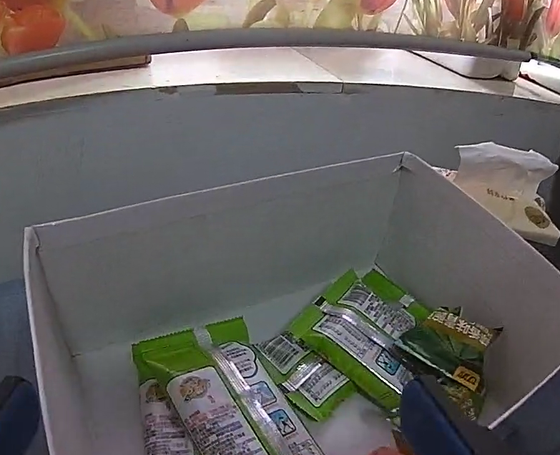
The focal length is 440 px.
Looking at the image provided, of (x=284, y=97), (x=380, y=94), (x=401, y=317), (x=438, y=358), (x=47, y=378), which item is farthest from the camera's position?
(x=380, y=94)

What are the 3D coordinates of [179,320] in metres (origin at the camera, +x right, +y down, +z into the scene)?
(-0.074, 0.069, 0.316)

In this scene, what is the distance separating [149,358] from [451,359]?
201 mm

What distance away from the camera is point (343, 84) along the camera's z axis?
1.525ft

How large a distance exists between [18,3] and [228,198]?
0.787 feet

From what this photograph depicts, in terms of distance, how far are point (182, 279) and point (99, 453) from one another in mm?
130

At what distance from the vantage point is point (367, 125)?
50.0cm

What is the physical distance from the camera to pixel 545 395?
305mm

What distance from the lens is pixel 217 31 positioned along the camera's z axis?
37.1 centimetres

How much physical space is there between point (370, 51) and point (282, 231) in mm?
419

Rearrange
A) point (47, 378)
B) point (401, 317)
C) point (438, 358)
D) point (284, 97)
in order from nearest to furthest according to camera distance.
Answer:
point (47, 378), point (438, 358), point (401, 317), point (284, 97)

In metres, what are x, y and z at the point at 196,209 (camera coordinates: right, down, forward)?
(-0.052, -0.011, 0.271)

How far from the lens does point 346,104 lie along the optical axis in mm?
476

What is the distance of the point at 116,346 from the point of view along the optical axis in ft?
0.980

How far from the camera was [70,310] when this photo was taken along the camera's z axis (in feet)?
0.867

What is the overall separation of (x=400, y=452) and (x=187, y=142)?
1.127 feet

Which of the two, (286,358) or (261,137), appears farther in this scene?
(261,137)

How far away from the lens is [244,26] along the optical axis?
0.382 m

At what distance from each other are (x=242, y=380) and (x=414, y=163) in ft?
0.698

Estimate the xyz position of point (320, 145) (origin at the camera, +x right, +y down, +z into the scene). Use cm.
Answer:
(4.6, -9.3, 49.3)

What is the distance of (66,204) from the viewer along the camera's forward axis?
421 millimetres

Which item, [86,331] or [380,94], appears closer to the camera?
[86,331]

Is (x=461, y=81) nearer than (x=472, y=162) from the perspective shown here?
No
